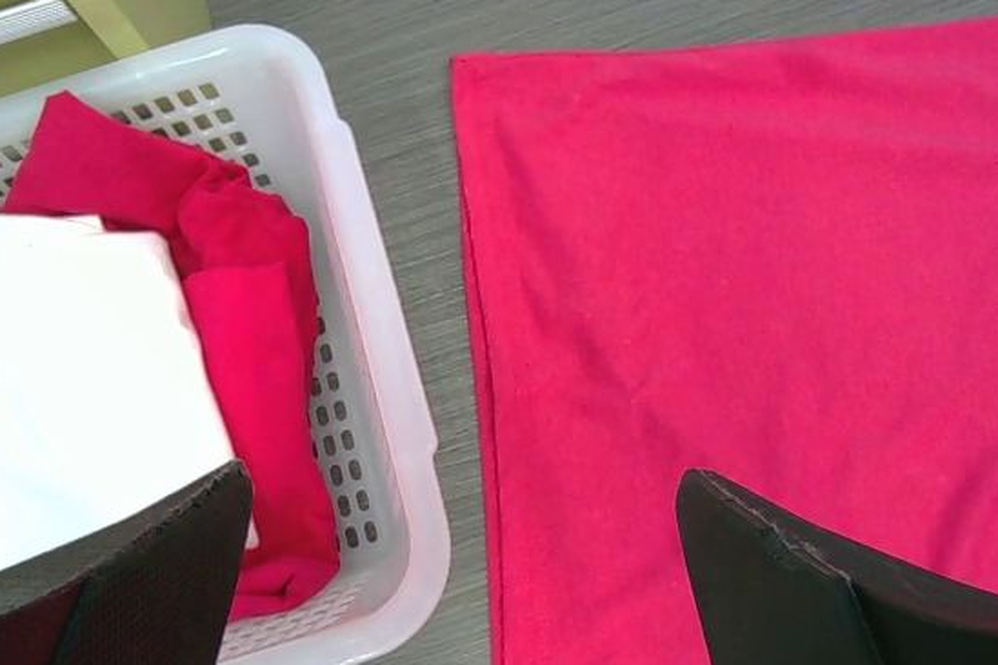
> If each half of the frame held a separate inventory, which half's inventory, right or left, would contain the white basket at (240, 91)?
left
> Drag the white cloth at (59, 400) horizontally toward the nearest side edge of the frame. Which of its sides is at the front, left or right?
left
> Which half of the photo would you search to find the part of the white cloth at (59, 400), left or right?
left
